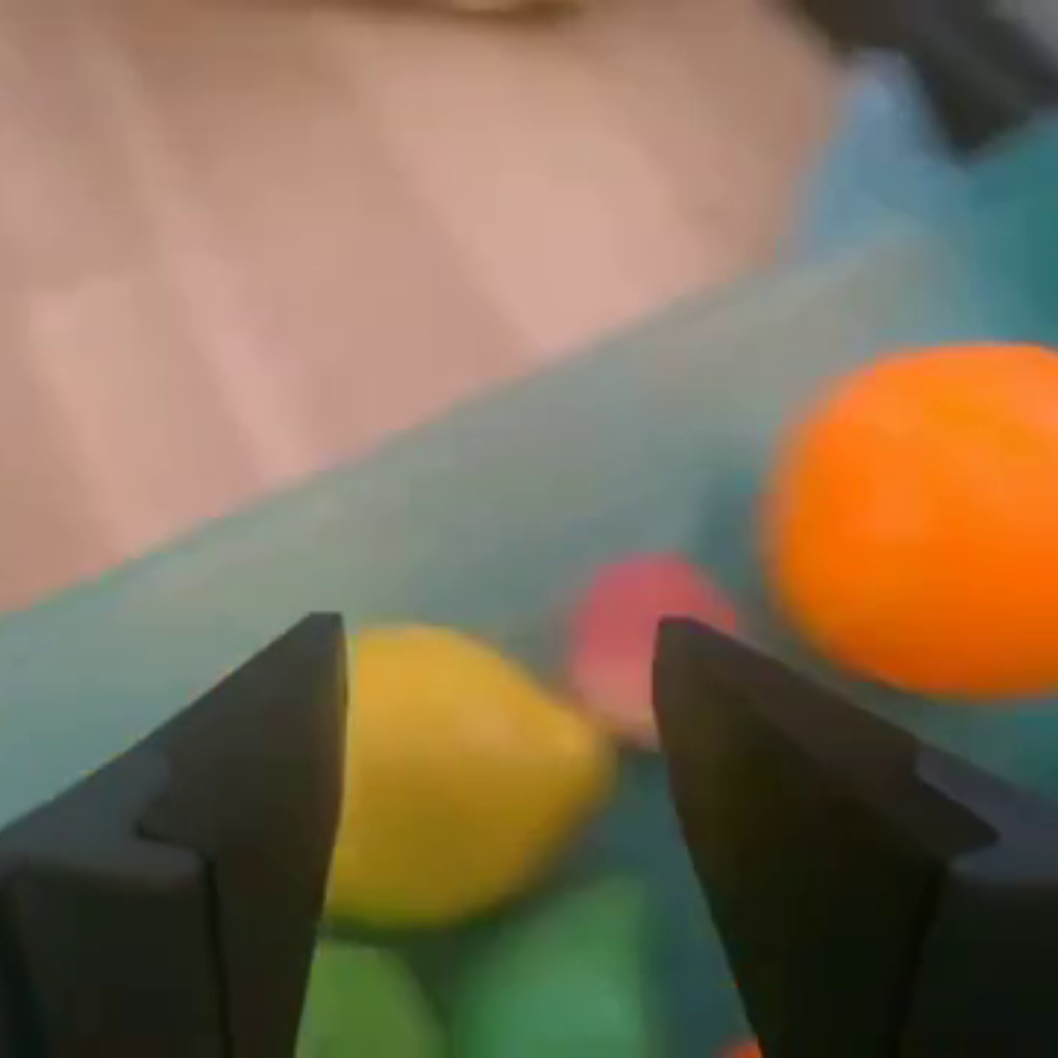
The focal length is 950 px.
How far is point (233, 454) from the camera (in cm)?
19.5
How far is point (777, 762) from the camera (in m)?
0.079
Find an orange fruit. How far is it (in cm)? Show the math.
Position in the image: (988, 515)
Endpoints: (990, 345), (990, 695)
Size in the image = 695 − 345 = 350 px
Physical size ≈ 4.9 cm
Distance = focal length × physical size ÷ size in the image = 950 × 4.9 ÷ 350 = 13.3 cm
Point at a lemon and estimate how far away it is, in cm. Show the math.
Position in the image: (480, 762)
Endpoints: (462, 918), (487, 649)
Size in the image = √((487 − 462)² + (918 − 649)²) = 270 px
Physical size ≈ 3.7 cm
Distance = focal length × physical size ÷ size in the image = 950 × 3.7 ÷ 270 = 13.0 cm
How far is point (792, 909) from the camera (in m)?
0.077
